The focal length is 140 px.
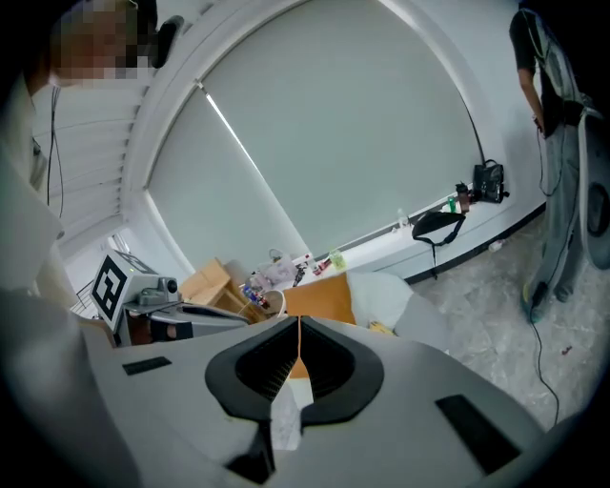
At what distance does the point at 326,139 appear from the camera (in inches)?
33.72

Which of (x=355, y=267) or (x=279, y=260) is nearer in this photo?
(x=355, y=267)

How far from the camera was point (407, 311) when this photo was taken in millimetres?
523

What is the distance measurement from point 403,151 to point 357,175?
0.377m

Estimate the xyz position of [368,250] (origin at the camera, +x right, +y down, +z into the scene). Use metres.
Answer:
(0.505, 0.038, 1.104)

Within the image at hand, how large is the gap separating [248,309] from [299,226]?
1025mm

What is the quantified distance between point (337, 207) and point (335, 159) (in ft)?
1.140

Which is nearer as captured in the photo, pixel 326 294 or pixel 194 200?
pixel 326 294

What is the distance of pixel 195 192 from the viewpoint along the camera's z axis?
4.093 feet

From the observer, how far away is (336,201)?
3.416 feet

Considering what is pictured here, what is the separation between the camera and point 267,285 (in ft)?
4.598

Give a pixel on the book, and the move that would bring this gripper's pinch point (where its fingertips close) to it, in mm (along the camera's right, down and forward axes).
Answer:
[381,328], offset (364, 337, 469)

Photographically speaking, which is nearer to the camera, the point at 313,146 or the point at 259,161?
the point at 313,146

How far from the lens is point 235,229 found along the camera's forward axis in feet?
4.426

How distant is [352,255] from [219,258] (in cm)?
148.8

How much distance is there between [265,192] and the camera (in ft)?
3.697

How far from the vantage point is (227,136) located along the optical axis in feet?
3.141

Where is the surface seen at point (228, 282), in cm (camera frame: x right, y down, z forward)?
(-80.5, 38.7, 136.9)
